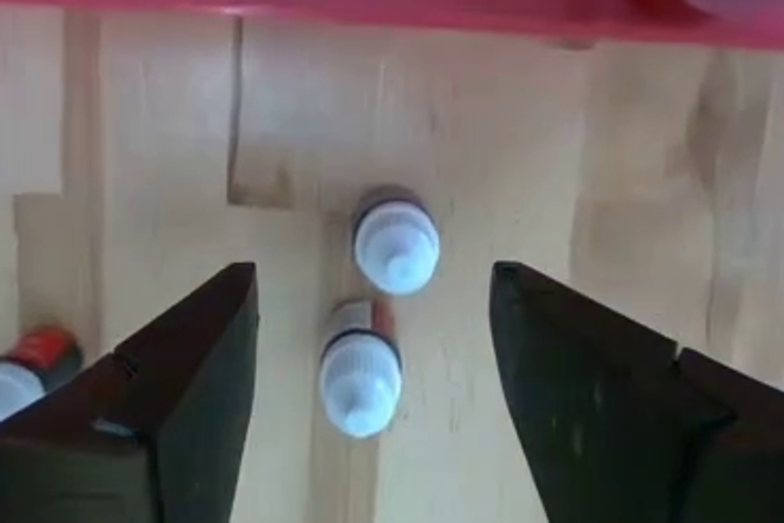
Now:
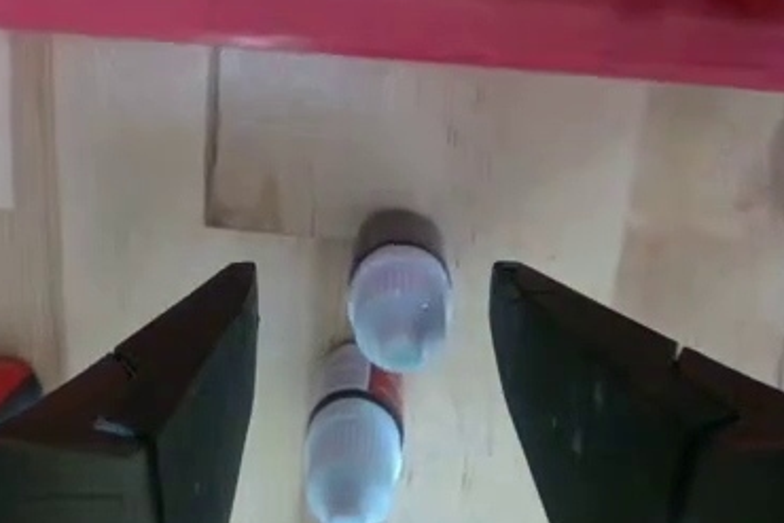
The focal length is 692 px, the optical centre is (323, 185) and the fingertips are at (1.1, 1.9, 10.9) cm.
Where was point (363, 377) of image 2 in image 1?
[365, 319]
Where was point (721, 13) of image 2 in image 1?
[638, 17]
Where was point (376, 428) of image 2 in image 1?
[377, 353]
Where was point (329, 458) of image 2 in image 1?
[341, 375]
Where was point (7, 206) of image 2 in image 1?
[56, 192]
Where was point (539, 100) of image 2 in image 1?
[503, 92]
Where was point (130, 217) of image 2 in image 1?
[163, 199]
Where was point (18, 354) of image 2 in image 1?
[60, 323]
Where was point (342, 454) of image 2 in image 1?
[351, 371]
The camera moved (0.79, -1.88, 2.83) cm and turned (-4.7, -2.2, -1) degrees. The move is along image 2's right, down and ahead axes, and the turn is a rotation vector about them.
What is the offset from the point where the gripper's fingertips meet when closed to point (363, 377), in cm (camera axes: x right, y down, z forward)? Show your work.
In image 1: (365, 319)
Lens distortion: small
Corrected for the turn = (365, 319) rotated by (4.7, 2.2, 1) degrees = (389, 262)
Shift in y = 262 − 377 = -115 px
Pixels from centre = 262 − 185 = 77 px
Depth = (focal length × move down − pixels from centre × move ahead) ÷ shift = (692 × (-1.88) − 77 × 2.83) ÷ (-115) = (-1300.96 − 217.91) ÷ (-115) = -1518.87 ÷ (-115) = 13.2 cm
Right of the camera = (x − centre x) × depth ÷ focal length = (363 − 323) × 13.2 ÷ 692 = 0.8 cm
Down from the camera = (y − centre y) × depth ÷ focal length = (377 − 185) × 13.2 ÷ 692 = 3.7 cm
Offset = (right, down, depth) − fingertips = (0.8, 3.7, 13.2) − (1.1, 1.9, 10.9) = (-0.3, 1.8, 2.3) cm
If I closed now, would that point be between the fingertips? no
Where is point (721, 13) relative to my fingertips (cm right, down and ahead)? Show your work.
In image 1: (638, 17)
Lens distortion: small
Corrected for the turn = (638, 17) rotated by (4.7, 2.2, 1) degrees = (682, -42)
Shift in y = -42 − 13 = -55 px
Pixels from centre = -42 − 185 = -227 px
Depth = (focal length × move down − pixels from centre × move ahead) ÷ shift = (692 × (-1.88) − (-227) × 2.83) ÷ (-55) = (-1300.96 − (-642.41)) ÷ (-55) = -658.55 ÷ (-55) = 12.0 cm
Right of the camera = (x − centre x) × depth ÷ focal length = (721 − 323) × 12.0 ÷ 692 = 6.9 cm
Down from the camera = (y − centre y) × depth ÷ focal length = (13 − 185) × 12.0 ÷ 692 = -3.0 cm
Offset = (right, down, depth) − fingertips = (6.9, -3.0, 12.0) − (1.1, 1.9, 10.9) = (5.8, -4.9, 1.1) cm
If I closed now, would that point be between the fingertips? no
